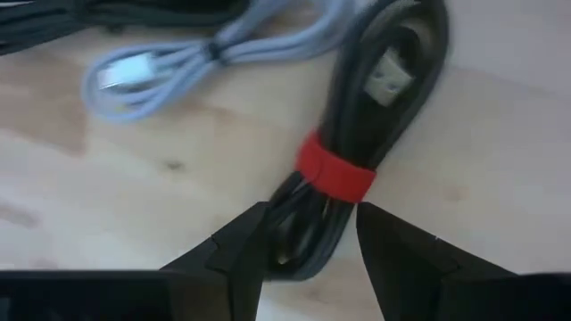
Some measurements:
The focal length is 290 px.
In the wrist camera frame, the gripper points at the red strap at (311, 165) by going up.
